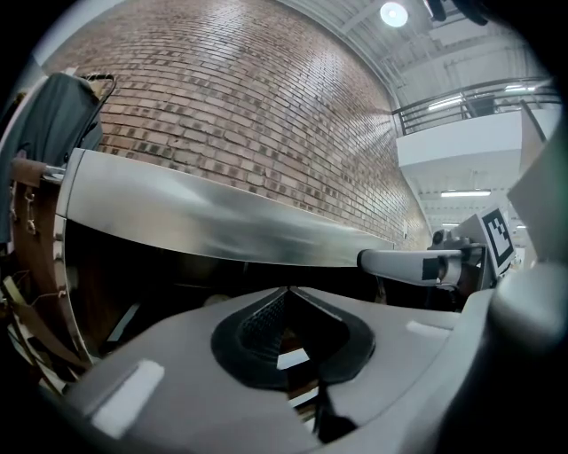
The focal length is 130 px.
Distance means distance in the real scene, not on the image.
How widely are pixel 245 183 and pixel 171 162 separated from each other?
36.5 cm

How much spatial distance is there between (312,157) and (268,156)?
331 mm

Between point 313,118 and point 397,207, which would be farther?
point 397,207

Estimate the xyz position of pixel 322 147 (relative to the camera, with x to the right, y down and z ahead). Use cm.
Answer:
(28.0, -58.8, 88.9)

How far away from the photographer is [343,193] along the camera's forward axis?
1009 millimetres

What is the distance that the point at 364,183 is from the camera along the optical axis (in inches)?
46.83

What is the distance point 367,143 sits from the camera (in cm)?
127.1

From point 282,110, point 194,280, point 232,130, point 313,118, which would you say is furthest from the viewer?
point 313,118

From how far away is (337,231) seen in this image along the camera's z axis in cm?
21.7

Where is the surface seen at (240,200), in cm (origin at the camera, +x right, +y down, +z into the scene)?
(-4.8, -2.8, 13.9)

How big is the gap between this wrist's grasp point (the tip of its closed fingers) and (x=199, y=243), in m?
0.101

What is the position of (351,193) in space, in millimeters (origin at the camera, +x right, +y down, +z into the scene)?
(570, -286, 1068)

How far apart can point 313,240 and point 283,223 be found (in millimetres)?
56

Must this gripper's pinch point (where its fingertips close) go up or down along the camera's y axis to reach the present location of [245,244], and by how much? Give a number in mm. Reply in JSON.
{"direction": "up", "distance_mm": 34}

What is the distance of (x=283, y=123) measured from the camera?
2.372 feet

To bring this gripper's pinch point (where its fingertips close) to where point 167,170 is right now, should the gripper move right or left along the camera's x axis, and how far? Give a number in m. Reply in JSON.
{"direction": "left", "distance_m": 0.122}

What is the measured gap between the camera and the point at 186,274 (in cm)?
44.5

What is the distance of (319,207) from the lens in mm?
880

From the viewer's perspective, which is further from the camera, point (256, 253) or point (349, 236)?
point (349, 236)

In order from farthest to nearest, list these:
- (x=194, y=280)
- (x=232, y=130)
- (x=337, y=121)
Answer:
(x=337, y=121), (x=232, y=130), (x=194, y=280)

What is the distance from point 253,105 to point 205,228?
0.880 metres

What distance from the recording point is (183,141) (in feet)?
1.564

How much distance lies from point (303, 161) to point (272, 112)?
14.77 inches

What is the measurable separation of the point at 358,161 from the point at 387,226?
0.997 meters

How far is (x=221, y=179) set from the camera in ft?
1.908

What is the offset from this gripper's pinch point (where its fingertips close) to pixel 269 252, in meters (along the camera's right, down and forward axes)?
(-0.026, -0.023, 0.048)
